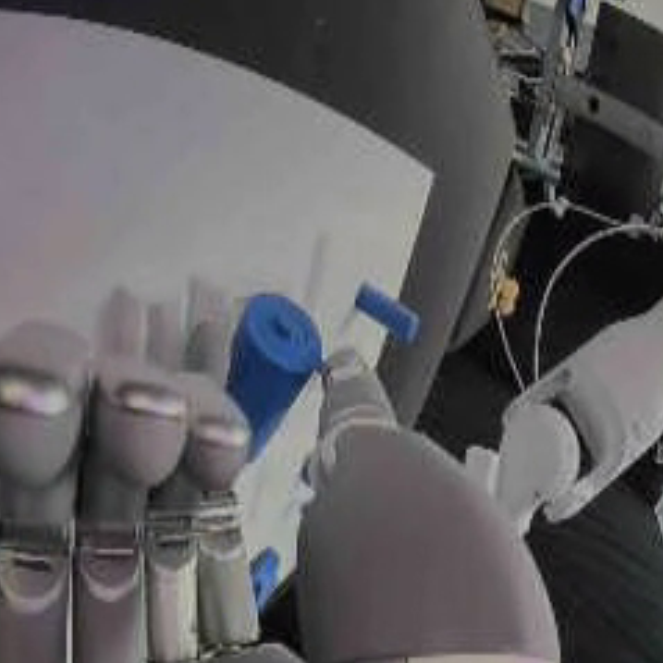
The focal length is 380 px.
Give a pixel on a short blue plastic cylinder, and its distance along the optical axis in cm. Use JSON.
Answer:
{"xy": [267, 362], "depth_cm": 13.9}

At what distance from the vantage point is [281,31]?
0.462 ft

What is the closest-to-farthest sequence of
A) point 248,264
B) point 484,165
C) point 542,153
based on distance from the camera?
point 248,264 < point 484,165 < point 542,153

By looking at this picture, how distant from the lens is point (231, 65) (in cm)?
12.4

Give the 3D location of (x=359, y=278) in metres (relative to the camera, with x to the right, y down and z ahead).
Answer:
(0.019, -0.029, 0.260)

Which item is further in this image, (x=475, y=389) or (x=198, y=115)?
(x=475, y=389)

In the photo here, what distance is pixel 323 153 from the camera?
18.4 cm

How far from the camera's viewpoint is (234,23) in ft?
0.397

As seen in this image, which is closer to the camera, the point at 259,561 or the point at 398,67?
the point at 398,67

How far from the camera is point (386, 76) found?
0.217 metres

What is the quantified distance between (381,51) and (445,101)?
122mm

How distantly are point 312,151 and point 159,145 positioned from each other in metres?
0.082

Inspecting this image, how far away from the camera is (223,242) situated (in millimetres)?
148

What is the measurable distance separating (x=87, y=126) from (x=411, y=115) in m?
0.227

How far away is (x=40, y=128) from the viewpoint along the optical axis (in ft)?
0.250

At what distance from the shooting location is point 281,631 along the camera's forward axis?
0.791m

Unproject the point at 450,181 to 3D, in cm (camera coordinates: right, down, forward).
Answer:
(12.5, -12.6, 37.9)
